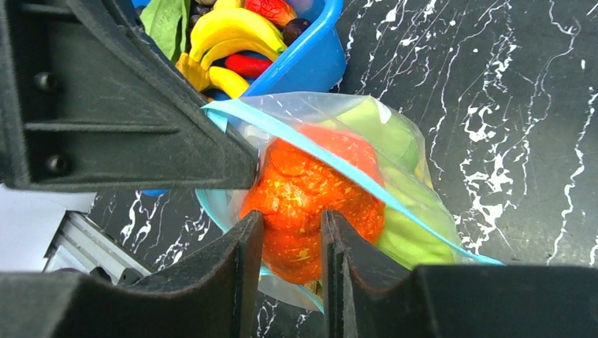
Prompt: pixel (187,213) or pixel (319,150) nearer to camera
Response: It looks like pixel (319,150) is nearer.

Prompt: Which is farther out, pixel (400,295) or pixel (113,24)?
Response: The farther one is pixel (113,24).

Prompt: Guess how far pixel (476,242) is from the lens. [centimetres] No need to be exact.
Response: Approximately 33 cm.

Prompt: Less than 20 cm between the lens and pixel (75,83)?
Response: yes

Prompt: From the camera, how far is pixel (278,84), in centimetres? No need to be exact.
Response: About 37 cm.

